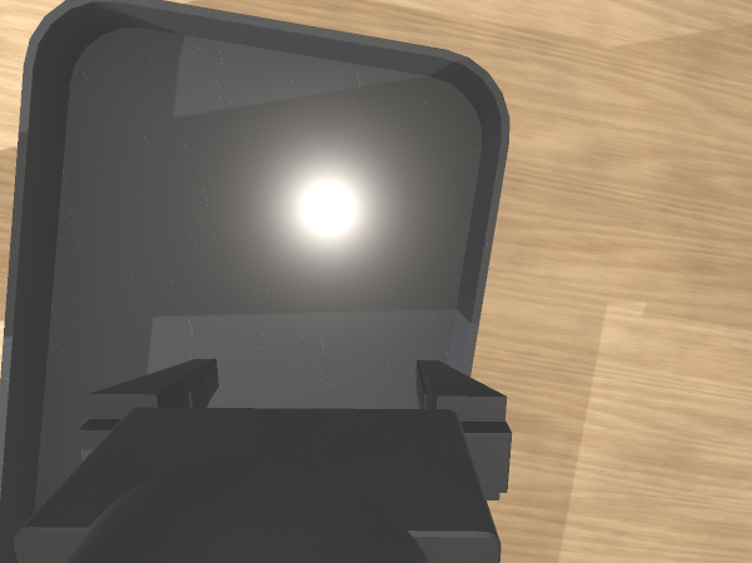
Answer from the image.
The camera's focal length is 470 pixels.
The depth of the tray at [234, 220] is 24 centimeters.
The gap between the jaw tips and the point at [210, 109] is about 14 centimeters.
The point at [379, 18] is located 18 centimeters from the end effector's fingertips.
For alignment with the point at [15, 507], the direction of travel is left.
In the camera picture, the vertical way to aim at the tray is up.
